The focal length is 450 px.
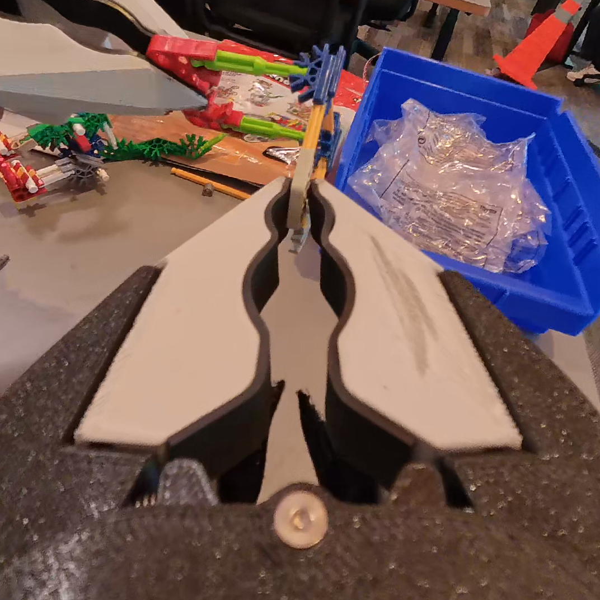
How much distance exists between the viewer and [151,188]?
39.9 cm

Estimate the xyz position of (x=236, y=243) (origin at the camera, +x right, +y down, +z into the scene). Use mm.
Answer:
(-15, -14, 102)

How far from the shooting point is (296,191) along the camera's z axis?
0.12 meters

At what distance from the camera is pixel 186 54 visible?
12.9 cm

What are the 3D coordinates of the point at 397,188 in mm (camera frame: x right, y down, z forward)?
(83, -98, 376)

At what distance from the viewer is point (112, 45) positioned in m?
0.24

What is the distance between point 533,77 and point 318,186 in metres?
3.88

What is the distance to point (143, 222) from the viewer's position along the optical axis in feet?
1.21

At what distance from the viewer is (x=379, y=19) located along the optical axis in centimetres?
204.1

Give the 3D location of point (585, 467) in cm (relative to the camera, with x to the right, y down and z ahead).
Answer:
(3.8, 2.2, 6.4)

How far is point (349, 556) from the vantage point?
2.10 inches

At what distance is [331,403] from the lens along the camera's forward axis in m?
0.08

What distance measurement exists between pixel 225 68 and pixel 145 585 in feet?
0.43

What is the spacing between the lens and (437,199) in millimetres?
388
